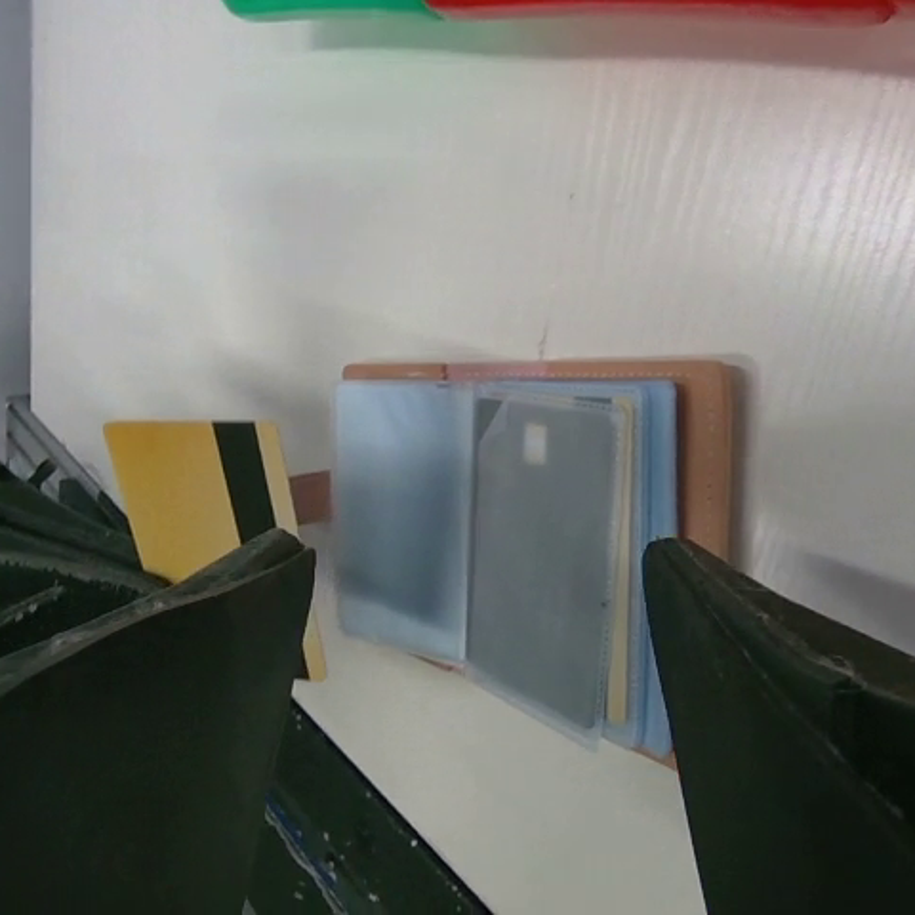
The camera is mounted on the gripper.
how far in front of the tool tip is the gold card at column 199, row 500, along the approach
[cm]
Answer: 4.3 centimeters
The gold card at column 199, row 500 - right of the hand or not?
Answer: no
